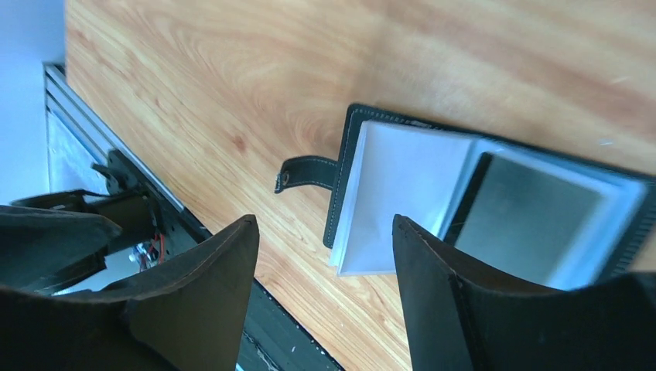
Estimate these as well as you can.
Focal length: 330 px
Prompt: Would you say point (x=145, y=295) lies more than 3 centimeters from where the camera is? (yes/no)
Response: yes

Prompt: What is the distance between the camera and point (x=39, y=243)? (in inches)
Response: approximately 5.4 inches

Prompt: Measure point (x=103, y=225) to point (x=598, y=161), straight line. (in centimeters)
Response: approximately 22.6 centimeters

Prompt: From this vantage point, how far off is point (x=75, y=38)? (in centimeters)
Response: approximately 42.7 centimeters

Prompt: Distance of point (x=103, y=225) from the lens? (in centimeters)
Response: approximately 14.1 centimeters

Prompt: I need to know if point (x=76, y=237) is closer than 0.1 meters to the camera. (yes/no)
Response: no

